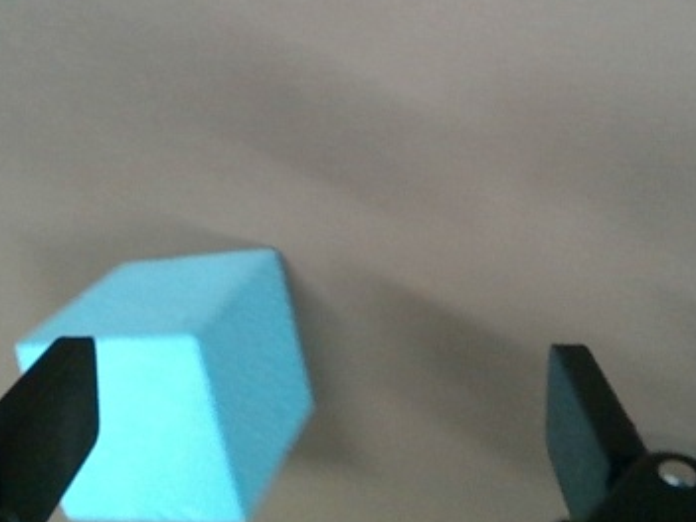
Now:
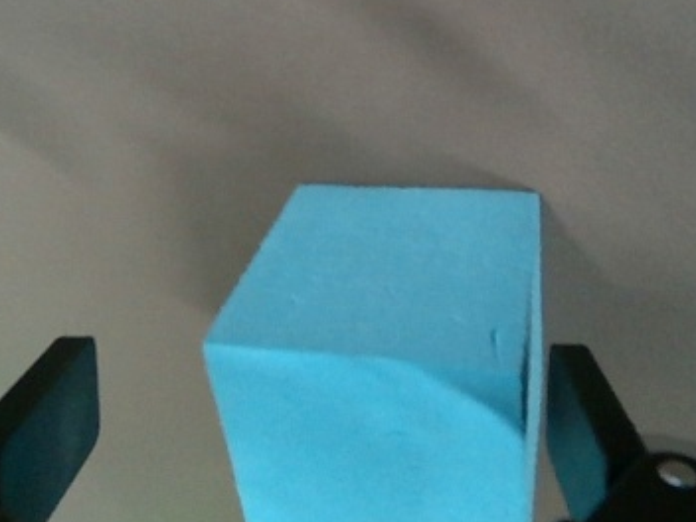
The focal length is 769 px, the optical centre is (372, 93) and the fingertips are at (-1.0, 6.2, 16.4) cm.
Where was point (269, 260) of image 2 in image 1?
[85, 303]
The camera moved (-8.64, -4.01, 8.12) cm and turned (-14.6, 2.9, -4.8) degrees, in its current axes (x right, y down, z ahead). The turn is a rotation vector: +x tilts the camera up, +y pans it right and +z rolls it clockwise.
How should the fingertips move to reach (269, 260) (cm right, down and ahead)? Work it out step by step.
In image 1: (85, 303)
Lens distortion: small
Without the rotation = (85, 303) rotated by (14.6, -2.9, 4.8) degrees = (41, 79)
Shift in x = 41 − 269 = -228 px
Pixels from centre = 41 − 372 = -331 px
Depth = (focal length × move right − pixels from centre × move ahead) / shift = (769 × (-8.64) − (-331) × 8.12) / (-228) = (-6644.16 − (-2687.72)) / (-228) = -3956.44 / (-228) = 17.4 cm
Right of the camera = (x − centre x) × depth / focal length = (269 − 372) × 17.4 / 769 = -2.3 cm
Down from the camera = (y − centre y) × depth / focal length = (260 − 93) × 17.4 / 769 = 3.8 cm
From the fingertips = (right, down, depth) − fingertips = (-2.3, 3.8, 17.4) − (-1.0, 6.2, 16.4) = (-1.3, -2.4, 1.0) cm
Between the fingers? no
